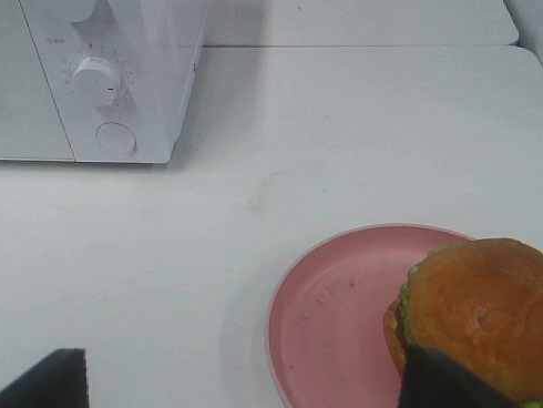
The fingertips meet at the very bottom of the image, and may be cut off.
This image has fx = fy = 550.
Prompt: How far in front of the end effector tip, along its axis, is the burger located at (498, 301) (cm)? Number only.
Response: 17.0

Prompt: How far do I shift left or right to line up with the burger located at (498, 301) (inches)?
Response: 5.6 right

